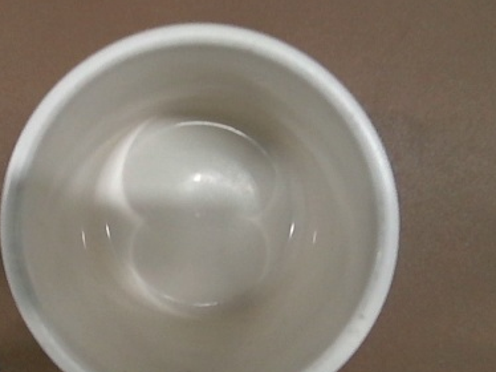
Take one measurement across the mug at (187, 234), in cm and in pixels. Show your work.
Actual size ~ 9.8 cm
Edge pixels: (45, 350), (354, 100)
Size in the image = sqrt((354 - 45)**2 + (350 - 100)**2) = 397 px
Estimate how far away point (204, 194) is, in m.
0.201
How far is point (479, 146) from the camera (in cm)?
19.9
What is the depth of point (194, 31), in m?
0.128
